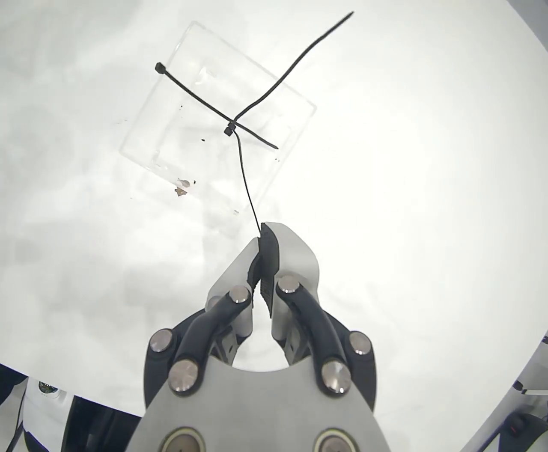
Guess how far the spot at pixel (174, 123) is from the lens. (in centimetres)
16.8 centimetres.

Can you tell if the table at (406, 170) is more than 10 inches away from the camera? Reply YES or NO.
NO.

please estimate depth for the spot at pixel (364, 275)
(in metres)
0.212 metres.

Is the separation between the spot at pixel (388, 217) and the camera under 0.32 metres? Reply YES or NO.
YES.

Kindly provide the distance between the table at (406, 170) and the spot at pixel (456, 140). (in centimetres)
6.8 centimetres.

